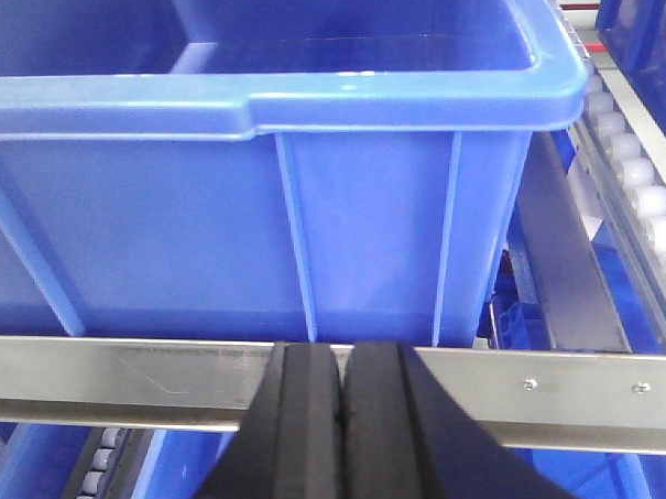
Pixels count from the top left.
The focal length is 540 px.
### Estimate the distance from the camera to the surface at (494, 156). Answer in cm. Number only.
21.3

### Let me know the depth of the surface at (594, 318). Answer in cm. Number only.
30.0

### From the viewpoint of this shot, is the surface at (229, 206) under 10 cm away? True or false?
False.

